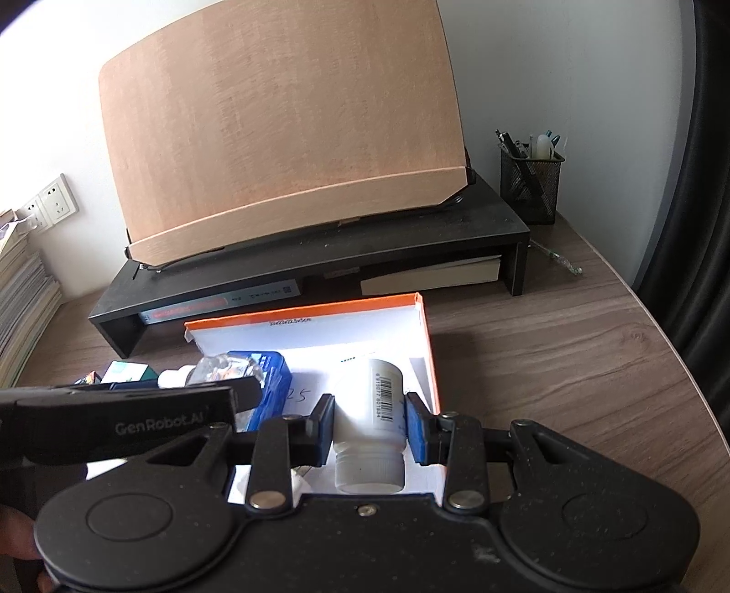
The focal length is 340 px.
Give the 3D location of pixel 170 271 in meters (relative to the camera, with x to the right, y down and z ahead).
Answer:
(-0.219, -0.055, 0.334)

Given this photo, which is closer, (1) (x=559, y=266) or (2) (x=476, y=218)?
(2) (x=476, y=218)

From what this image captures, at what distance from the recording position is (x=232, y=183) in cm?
30.6

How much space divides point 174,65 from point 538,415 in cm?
47.2

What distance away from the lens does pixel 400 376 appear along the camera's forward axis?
13.9cm

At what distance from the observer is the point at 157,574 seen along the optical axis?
0.033 metres

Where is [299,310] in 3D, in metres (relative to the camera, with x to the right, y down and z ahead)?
(-0.058, -0.008, 0.288)

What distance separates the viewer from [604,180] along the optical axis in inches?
17.46

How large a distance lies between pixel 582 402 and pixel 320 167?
31.2 cm

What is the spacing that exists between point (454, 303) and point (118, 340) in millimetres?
401

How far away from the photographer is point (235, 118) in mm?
275

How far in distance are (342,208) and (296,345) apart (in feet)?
0.445

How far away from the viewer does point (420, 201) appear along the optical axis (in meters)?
0.308

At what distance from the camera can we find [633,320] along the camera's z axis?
0.270m

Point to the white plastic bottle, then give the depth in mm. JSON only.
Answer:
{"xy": [372, 428], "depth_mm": 118}

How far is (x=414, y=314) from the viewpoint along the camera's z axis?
284 millimetres

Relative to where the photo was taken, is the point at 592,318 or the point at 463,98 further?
the point at 463,98
